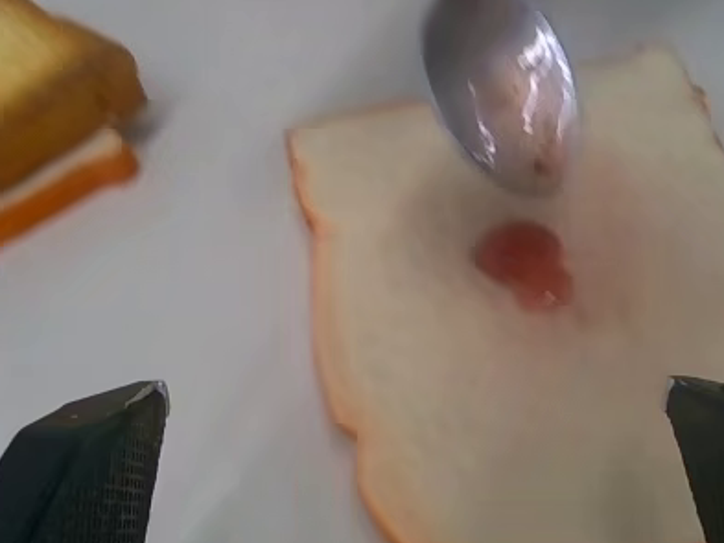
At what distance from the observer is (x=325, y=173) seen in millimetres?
197

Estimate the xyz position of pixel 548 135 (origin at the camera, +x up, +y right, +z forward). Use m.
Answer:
(0.024, 0.032, 0.131)

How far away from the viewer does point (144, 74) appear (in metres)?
0.26

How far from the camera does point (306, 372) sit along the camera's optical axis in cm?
16.7

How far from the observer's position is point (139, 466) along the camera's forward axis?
89 millimetres

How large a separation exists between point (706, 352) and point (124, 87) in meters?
0.17

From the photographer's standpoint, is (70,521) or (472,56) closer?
(70,521)

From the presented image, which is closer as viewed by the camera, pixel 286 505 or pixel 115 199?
pixel 286 505

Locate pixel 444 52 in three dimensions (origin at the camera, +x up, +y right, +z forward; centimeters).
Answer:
(3.9, 1.5, 13.6)

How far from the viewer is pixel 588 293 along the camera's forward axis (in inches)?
6.40

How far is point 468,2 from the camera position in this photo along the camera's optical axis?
13.6 cm

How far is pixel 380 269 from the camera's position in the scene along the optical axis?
0.575 feet

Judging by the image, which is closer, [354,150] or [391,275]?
[391,275]

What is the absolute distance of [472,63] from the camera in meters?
0.13

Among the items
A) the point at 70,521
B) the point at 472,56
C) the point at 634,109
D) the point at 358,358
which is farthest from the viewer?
the point at 634,109

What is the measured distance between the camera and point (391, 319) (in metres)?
0.17

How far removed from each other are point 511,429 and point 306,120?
12.4cm

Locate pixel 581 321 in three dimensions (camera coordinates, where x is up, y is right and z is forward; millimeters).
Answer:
(-11, 47, 159)

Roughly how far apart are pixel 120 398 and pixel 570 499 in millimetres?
86

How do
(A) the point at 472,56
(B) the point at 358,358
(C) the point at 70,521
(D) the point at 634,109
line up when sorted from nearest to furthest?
1. (C) the point at 70,521
2. (A) the point at 472,56
3. (B) the point at 358,358
4. (D) the point at 634,109

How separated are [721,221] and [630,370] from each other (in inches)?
1.74

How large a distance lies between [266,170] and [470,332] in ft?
0.29

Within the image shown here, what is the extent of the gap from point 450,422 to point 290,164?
90 mm
